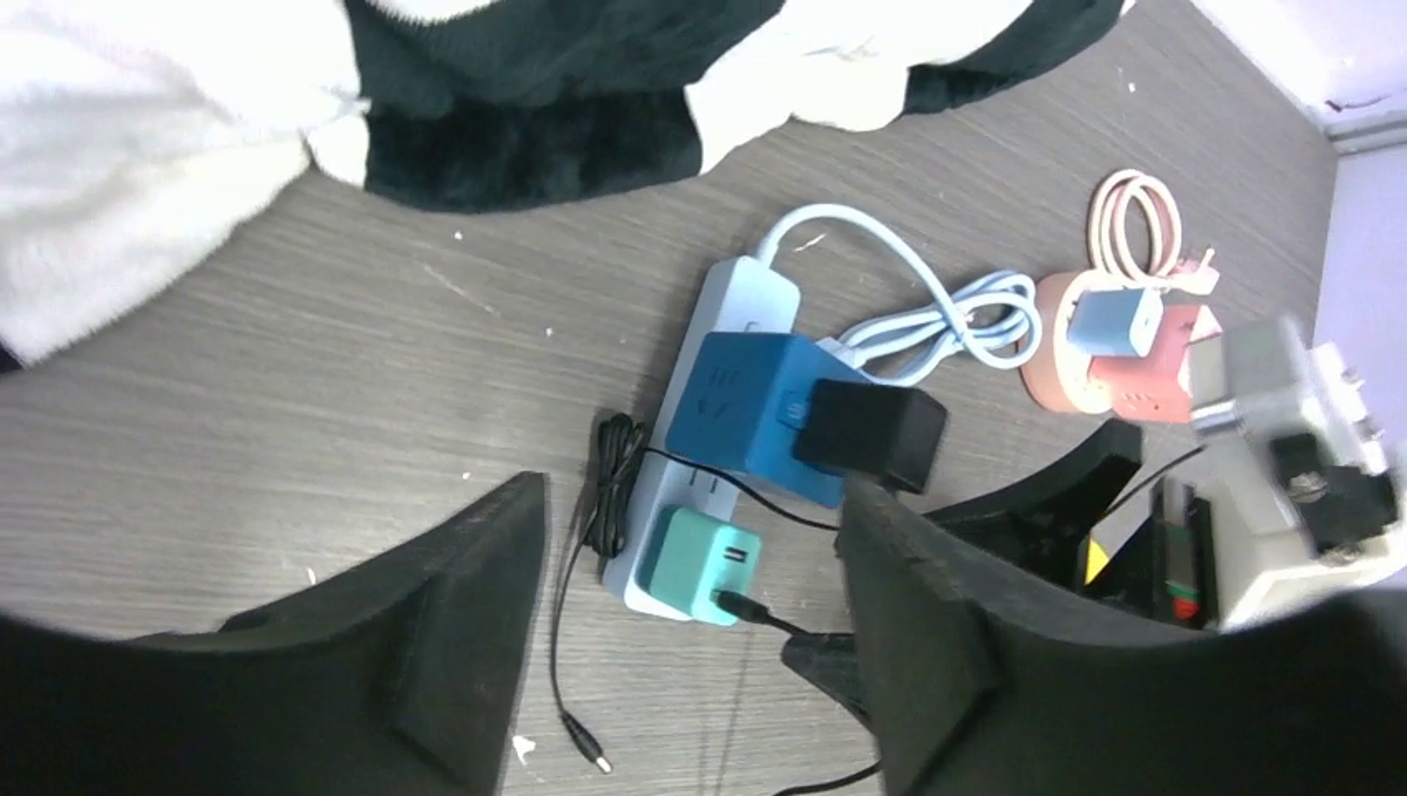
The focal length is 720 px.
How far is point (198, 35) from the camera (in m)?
0.176
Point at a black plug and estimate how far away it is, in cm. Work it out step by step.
Position in the image: (868, 435)
Edge pixels: (808, 410), (939, 448)
Apparent size = sqrt((939 - 808)**2 + (448 - 410)**2) = 136 px
Real size ~ 5.1 cm
Distance = focal length * real size / apparent size = 720 * 5.1 / 136 = 27.0 cm
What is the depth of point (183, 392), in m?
0.255
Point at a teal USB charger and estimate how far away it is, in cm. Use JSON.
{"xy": [705, 566], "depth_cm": 28.8}
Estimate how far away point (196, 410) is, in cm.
25.7
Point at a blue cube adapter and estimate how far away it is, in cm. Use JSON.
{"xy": [739, 407], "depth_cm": 29.1}
